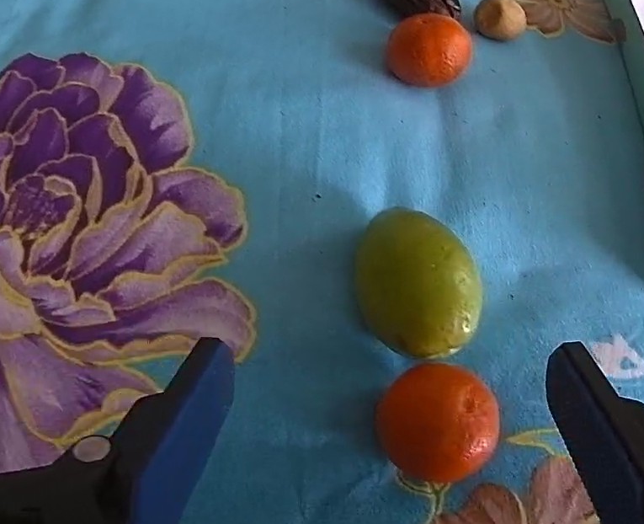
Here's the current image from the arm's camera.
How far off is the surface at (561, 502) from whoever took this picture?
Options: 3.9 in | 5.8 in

5.8 in

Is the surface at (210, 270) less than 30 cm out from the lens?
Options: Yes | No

Yes

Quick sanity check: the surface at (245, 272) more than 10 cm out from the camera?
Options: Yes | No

Yes

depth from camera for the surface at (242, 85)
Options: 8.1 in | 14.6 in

8.1 in

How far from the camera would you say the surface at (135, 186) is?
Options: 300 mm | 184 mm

184 mm

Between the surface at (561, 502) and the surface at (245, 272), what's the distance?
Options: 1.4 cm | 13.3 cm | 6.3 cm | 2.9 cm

13.3 cm

